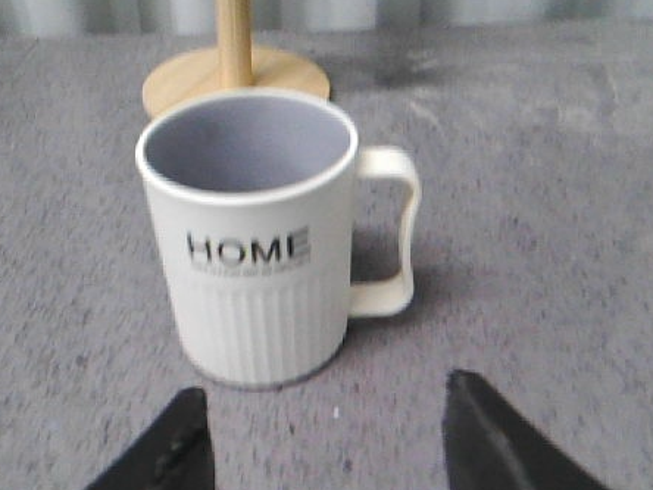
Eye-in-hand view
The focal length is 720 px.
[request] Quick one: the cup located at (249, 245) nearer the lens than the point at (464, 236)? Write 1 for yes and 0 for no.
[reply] 1
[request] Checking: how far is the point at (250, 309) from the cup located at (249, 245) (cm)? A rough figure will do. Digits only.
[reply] 3
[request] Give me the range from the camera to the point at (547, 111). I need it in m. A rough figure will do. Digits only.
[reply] 0.48
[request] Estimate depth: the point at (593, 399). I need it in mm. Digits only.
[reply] 289
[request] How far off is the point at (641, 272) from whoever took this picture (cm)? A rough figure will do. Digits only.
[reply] 35
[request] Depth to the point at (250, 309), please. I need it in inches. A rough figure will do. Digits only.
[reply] 10
